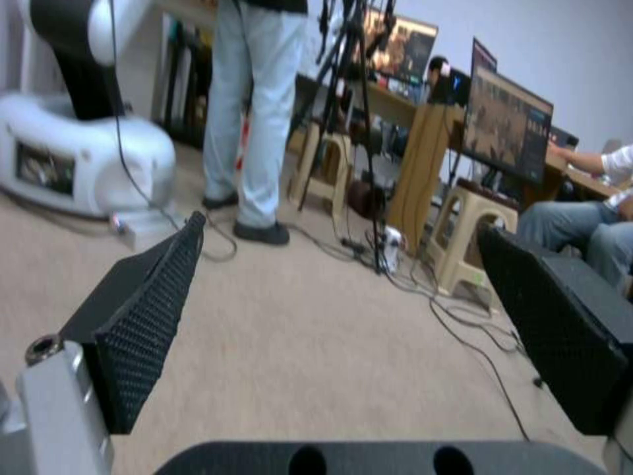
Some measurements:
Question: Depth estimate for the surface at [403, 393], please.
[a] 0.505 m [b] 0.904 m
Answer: b

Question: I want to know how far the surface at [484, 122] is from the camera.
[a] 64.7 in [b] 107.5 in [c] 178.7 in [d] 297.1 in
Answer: a

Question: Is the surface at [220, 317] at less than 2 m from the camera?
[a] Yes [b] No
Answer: a

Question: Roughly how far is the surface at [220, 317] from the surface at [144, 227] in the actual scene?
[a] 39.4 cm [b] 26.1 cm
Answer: a

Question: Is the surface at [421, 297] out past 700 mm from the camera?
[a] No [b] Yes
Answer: b

